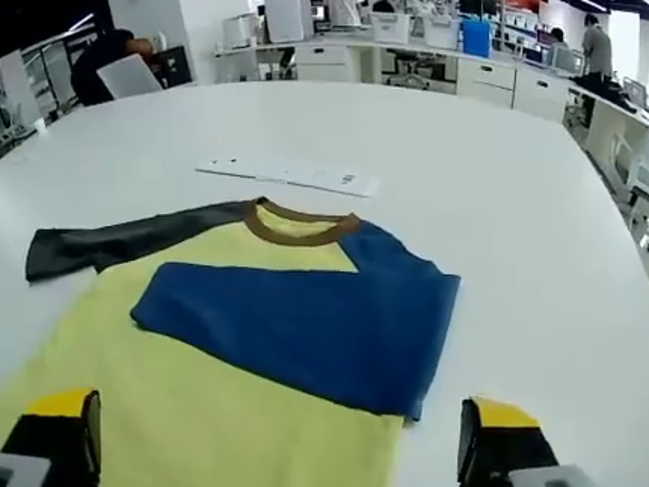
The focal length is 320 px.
Input: How far from the spot at <322, 281> is the spot at <521, 136> in mm? Roughly is fine. Just the number.
Output: 606
Input: Depth estimate for the spot at <322, 281>, please. Measure in mm. Roughly is fine. Just the number.
Output: 299
Input: Is the spot at <349, 53> at a shallower depth than the spot at <304, 276>? Reply YES or NO.
Output: NO
Input: Let me know the depth of the spot at <464, 23>. Measure in mm. Roughly is fine. Just the number.
Output: 1621
Input: Is it the case that the spot at <492, 419> lies farther from the camera than the spot at <521, 136>? Reply YES or NO.
Output: NO
Input: distance from camera to the spot at <453, 424> in mm? Roughly is fine. Just the number.
Output: 194
Input: What distance is there between the spot at <304, 276> and the spot at <453, 424> in mm? Roughly is fine. Just the number.
Output: 190
Input: How far apart, point to point, are the spot at <349, 53> and the spot at <492, 419> in mm? Roughly is fine. Just the number.
Output: 2338
